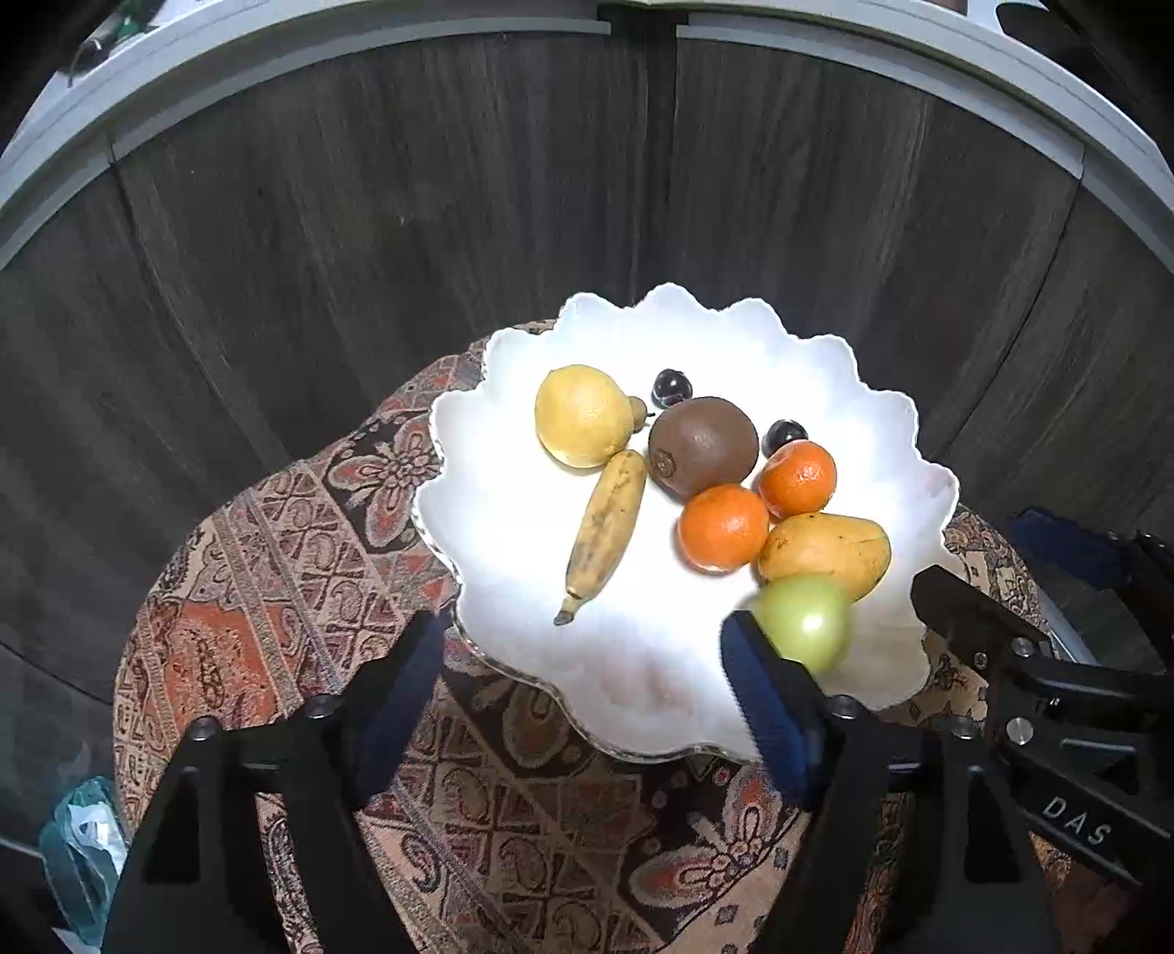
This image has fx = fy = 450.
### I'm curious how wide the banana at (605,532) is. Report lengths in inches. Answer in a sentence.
From the image, the width of the banana at (605,532) is estimated at 1.0 in.

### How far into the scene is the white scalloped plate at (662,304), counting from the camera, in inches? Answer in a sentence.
The estimated depth of the white scalloped plate at (662,304) from the camera is 11.1 in.

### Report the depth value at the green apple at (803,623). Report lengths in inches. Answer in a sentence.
Looking through the camera, the green apple at (803,623) is about 6.3 in away.

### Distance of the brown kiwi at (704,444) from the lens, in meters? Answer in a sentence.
Along the camera's viewing axis, the brown kiwi at (704,444) is 0.226 m out.

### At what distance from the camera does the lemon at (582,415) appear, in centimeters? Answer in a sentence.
From the viewpoint of this photo, the lemon at (582,415) is 23.9 cm away.

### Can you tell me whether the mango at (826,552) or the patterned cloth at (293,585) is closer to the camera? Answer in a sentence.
Between the mango at (826,552) and the patterned cloth at (293,585), the one more in the foreground is the mango.

